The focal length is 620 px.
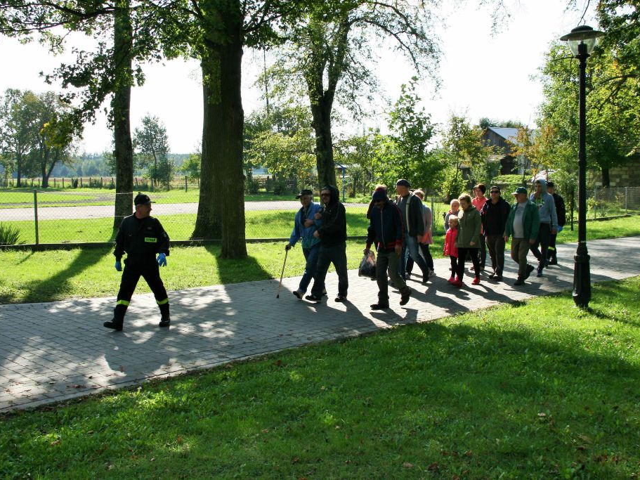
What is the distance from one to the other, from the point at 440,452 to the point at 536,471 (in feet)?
2.05

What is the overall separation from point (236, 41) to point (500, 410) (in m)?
10.9

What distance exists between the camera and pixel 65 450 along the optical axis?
4.31 m

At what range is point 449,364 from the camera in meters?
6.34

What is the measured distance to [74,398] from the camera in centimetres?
545

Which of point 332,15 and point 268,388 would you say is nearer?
point 268,388

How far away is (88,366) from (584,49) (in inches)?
318

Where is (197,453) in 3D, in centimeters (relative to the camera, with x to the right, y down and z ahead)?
(-84, 147, 426)

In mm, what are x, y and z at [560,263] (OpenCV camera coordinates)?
(5589, 554, 14427)

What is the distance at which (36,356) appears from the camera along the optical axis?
22.0 ft

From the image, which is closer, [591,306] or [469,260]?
[591,306]

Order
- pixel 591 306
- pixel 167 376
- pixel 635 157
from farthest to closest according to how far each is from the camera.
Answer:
1. pixel 635 157
2. pixel 591 306
3. pixel 167 376

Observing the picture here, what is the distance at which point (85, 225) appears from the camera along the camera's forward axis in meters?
21.7

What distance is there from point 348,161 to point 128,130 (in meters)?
11.7

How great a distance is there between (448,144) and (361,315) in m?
24.3

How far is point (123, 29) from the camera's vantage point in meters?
13.1

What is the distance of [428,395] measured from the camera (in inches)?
213

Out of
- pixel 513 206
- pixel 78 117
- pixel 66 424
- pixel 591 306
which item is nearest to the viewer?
pixel 66 424

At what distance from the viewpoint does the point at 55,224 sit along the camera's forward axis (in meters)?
21.2

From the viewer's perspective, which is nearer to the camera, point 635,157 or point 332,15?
point 332,15

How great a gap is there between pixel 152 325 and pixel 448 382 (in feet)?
14.0

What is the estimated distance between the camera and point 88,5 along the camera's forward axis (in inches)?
505

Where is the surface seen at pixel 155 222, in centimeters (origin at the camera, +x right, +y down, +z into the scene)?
(-215, -23, 806)
